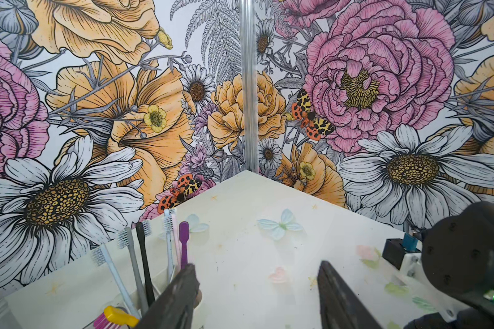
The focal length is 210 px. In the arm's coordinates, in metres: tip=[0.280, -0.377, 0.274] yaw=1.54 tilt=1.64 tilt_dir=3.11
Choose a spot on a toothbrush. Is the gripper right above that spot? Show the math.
Toothbrush: at (126, 235)
Where the gripper would land: below the image
Gap right in the image ~ -0.159 m
Gap up in the image ~ 0.127 m
Image right, in the arm's axes = (cos(yaw), sin(yaw)) = (cos(1.54), sin(1.54)) = (0.031, 1.000)
Image up, in the arm's axes = (-sin(yaw), cos(yaw)) = (-1.000, 0.031)
Move = gap right * image right + gap up * image up = -0.159 * (0.031, 1.000) + 0.127 * (-1.000, 0.031) = (-0.132, -0.155) m
Goal = tip + move = (0.280, -0.377) + (-0.132, -0.155) = (0.148, -0.532) m
Length of the move = sqrt((-0.132)**2 + (-0.155)**2) = 0.204 m
Lined up (within 0.02 m)? 0.204 >= 0.02, so no
